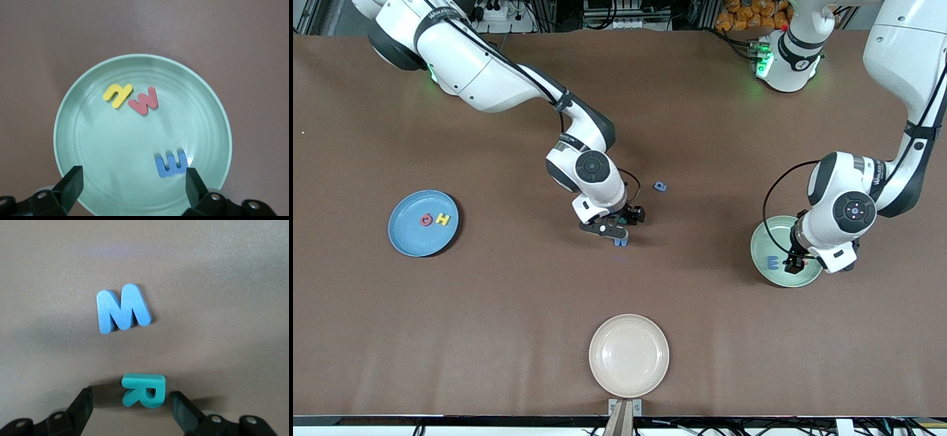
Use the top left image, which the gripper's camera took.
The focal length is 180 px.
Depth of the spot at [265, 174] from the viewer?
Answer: It's about 204 mm away.
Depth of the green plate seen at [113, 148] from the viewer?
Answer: It's about 219 mm away.
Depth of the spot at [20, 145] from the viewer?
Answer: It's about 242 mm away.
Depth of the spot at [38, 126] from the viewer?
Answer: It's about 236 mm away.
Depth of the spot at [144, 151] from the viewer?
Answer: It's about 215 mm away.
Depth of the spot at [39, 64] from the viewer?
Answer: It's about 228 mm away.
